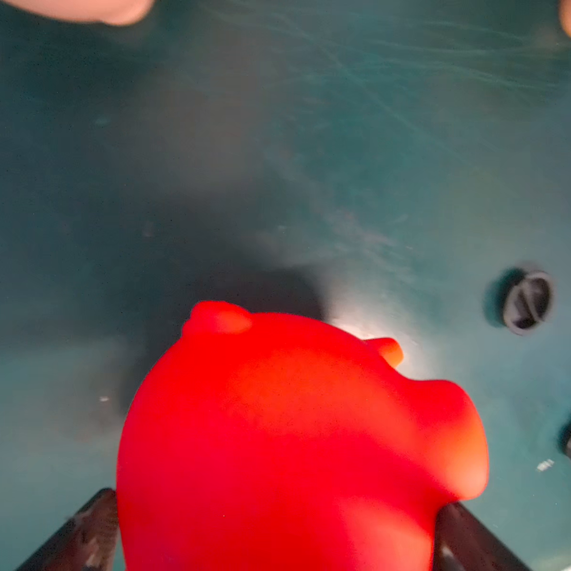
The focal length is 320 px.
fingers -> the red piggy bank: lateral, vertical, depth? (in cm)
right: 0.7, up: 1.9 and back: 0.9
